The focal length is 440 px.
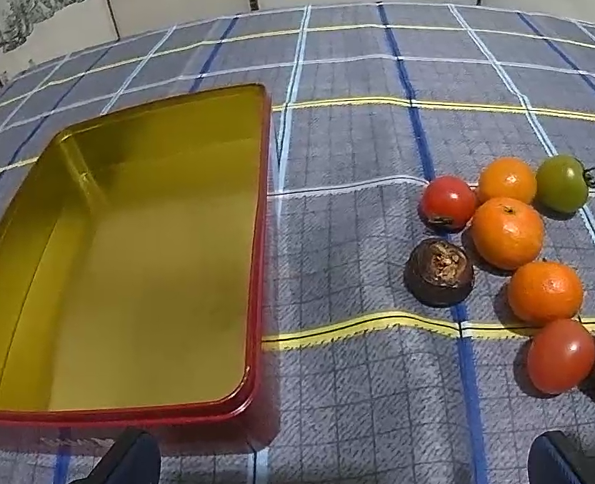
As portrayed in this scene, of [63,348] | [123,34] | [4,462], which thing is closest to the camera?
[4,462]

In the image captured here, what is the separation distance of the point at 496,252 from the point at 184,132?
228 millimetres

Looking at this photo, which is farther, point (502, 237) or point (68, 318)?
point (68, 318)

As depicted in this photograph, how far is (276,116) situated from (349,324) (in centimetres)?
21.5

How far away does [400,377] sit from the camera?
0.576 feet

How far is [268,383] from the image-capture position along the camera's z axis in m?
0.172

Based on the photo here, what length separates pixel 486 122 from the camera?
1.051 feet

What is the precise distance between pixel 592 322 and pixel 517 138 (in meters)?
0.170

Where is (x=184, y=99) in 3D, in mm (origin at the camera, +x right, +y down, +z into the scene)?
(-82, -104, 297)

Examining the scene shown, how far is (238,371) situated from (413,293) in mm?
94

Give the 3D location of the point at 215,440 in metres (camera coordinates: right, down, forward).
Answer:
(-0.033, 0.075, 0.155)

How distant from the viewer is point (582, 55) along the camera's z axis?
16.74 inches

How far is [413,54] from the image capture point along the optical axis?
423 mm

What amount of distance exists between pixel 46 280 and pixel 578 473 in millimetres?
300

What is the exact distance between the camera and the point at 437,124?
32.2cm

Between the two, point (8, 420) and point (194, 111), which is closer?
point (8, 420)

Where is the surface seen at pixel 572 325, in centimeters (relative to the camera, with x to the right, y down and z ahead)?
(11.8, 3.3, 16.0)

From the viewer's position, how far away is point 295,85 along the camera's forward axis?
39.3 centimetres

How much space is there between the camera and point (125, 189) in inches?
12.32

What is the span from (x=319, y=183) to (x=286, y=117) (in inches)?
3.66

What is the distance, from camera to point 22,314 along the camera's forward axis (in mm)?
245

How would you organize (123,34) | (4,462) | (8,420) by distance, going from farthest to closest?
(123,34) > (4,462) > (8,420)

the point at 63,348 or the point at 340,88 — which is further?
the point at 340,88
